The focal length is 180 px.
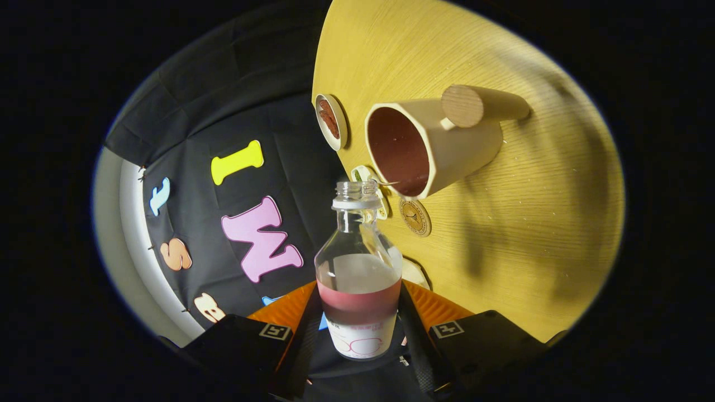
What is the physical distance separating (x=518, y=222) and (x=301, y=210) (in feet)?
2.31

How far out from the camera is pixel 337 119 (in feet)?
1.38

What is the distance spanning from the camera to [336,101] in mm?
425

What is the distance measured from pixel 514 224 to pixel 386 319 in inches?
7.63

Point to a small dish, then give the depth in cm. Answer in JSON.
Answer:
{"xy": [330, 121], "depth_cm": 51.0}

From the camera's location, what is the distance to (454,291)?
341 mm

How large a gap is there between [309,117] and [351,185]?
2.816 ft

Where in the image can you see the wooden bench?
(530, 223)

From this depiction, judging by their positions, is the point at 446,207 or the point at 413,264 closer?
the point at 446,207

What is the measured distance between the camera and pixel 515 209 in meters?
0.16

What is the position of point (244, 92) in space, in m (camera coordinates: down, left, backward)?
(-0.666, 0.596, -0.585)

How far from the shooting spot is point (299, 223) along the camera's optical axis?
704mm

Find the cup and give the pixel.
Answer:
(432,146)

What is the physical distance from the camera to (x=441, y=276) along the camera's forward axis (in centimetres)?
37.3

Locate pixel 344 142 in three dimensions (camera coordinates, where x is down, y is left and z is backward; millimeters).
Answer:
(-216, 55, -488)

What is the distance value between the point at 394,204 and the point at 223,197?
2.401 ft

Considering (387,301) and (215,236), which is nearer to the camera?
(387,301)

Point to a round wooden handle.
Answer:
(463, 105)

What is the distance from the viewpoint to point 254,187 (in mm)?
681

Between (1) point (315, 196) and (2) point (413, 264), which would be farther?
(1) point (315, 196)

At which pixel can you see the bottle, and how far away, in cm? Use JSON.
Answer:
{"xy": [359, 279], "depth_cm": 10.0}

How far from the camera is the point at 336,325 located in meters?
0.11
